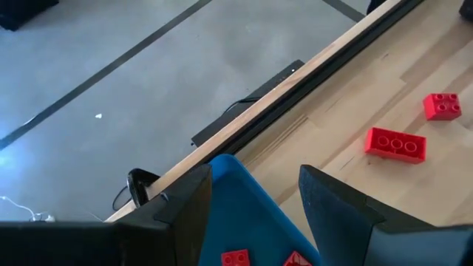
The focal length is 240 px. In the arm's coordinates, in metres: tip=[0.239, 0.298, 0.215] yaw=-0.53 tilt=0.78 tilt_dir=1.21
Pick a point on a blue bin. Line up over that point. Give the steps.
Blue bin: pixel (247, 210)
Where the gripper would land: (276, 218)
Error right in the picture ~ -0.037 m
Error up in the picture ~ 0.011 m
Picture right, in the arm's axes = (cos(yaw), sin(yaw)) = (cos(-0.53), sin(-0.53)) = (0.863, -0.506)
Picture up, in the arm's axes = (-sin(yaw), cos(yaw)) = (0.506, 0.863)
Move = error right * picture right + error up * picture up = -0.037 * (0.863, -0.506) + 0.011 * (0.506, 0.863) = (-0.026, 0.028) m
New position = tip + move = (0.239, 0.298) + (-0.026, 0.028) = (0.213, 0.326) m
Length of the move = sqrt((-0.026)**2 + 0.028**2) = 0.038 m
Lined up to begin with (within 0.02 m)? 0.038 >= 0.02, so no
